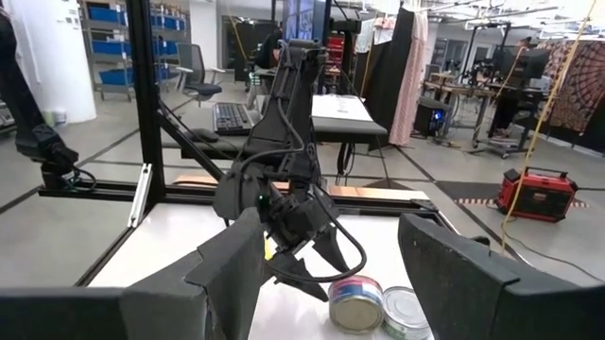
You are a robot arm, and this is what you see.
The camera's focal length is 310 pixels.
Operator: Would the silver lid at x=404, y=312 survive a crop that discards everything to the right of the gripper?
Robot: no
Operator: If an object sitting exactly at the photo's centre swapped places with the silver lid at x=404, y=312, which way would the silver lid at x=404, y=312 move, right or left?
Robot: left
